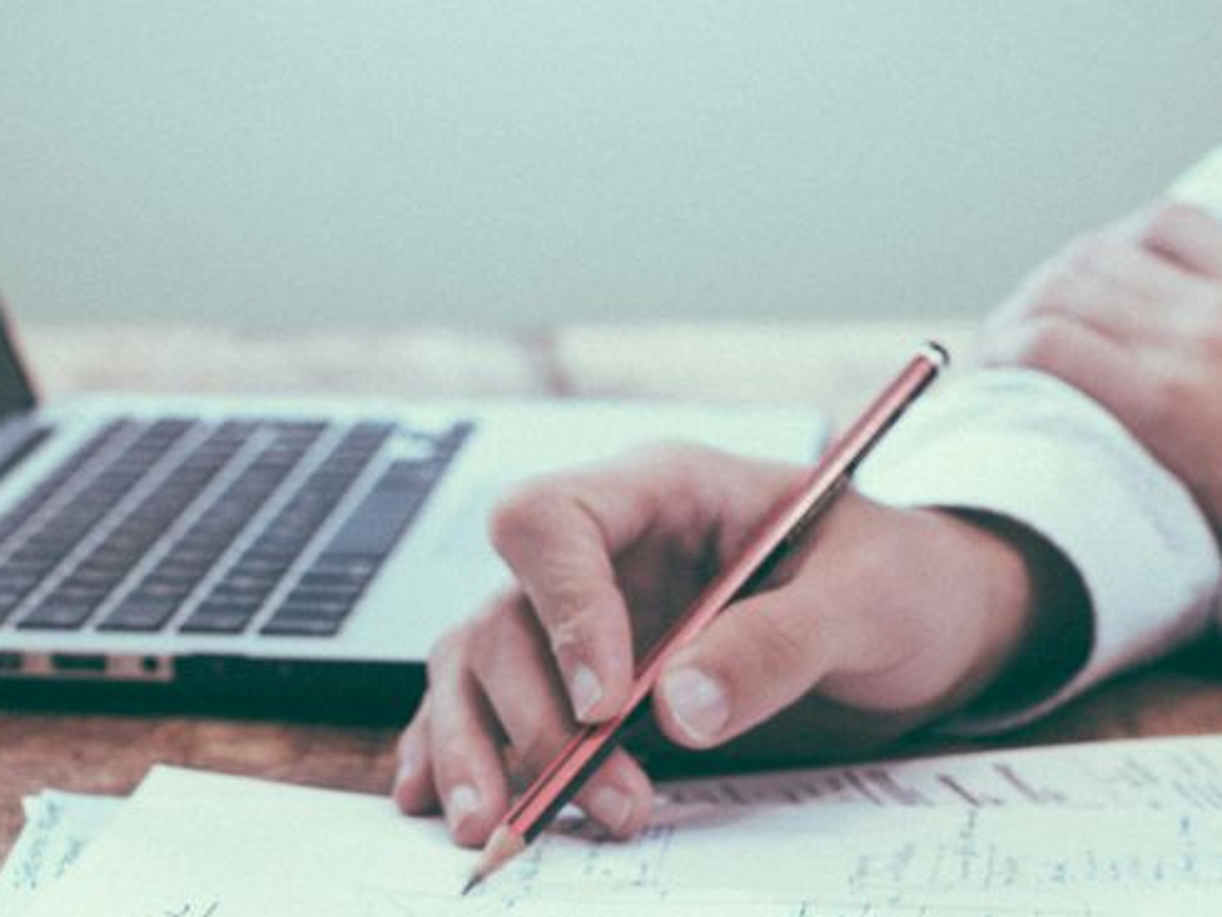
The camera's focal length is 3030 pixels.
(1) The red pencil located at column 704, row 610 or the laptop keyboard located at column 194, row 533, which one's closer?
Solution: The red pencil sits closer.
